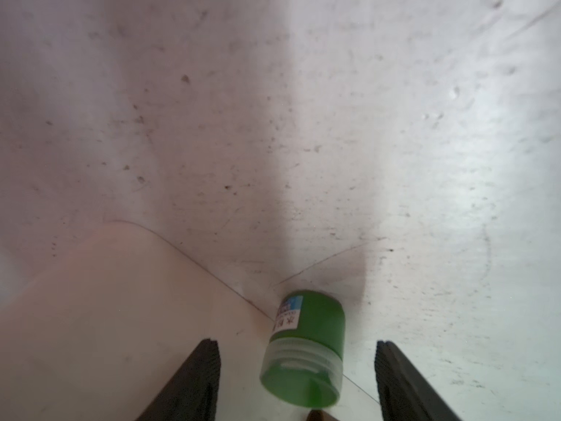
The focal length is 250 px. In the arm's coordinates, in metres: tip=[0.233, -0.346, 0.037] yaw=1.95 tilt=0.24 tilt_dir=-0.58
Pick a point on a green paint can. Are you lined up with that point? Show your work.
Green paint can: at (313, 324)
Going straight down, the gripper lands at: (304, 355)
Error right in the image: about 0.002 m
Error up in the image: about 0.005 m
Image right, in the arm's axes = (cos(yaw), sin(yaw)) = (cos(1.95), sin(1.95)) = (-0.370, 0.929)
Image up, in the arm's axes = (-sin(yaw), cos(yaw)) = (-0.929, -0.370)
Move = error right * image right + error up * image up = 0.002 * (-0.370, 0.929) + 0.005 * (-0.929, -0.370) = (-0.005, 0.000) m
New position = tip + move = (0.233, -0.346) + (-0.005, 0.000) = (0.228, -0.346) m
Length of the move = sqrt((-0.005)^2 + 0.000^2) = 0.005 m
Lined up (within 0.02 m)? 0.005 < 0.02, so yes
